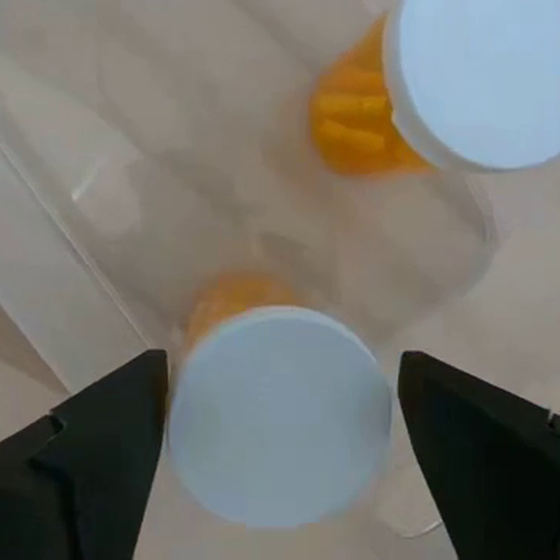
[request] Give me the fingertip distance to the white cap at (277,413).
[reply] 0.014 m.
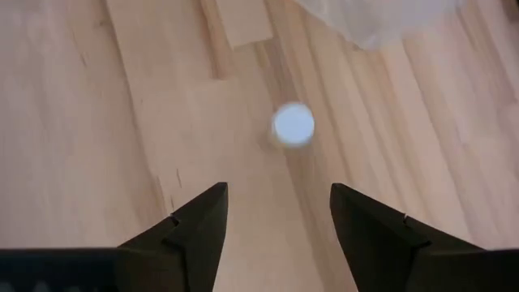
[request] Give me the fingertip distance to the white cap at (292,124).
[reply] 0.071 m.
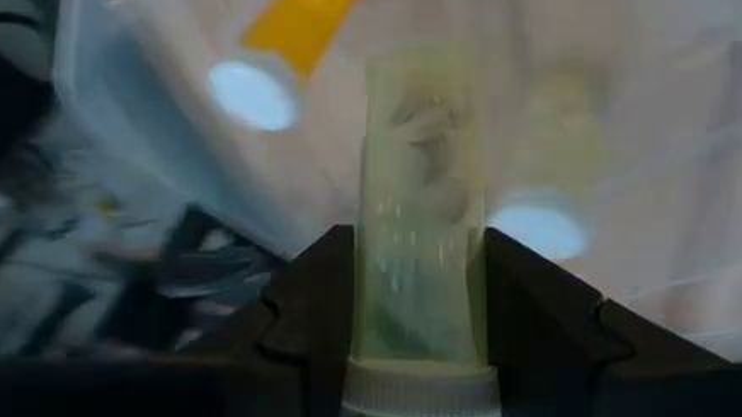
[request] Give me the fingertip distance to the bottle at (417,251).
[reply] 0.015 m.
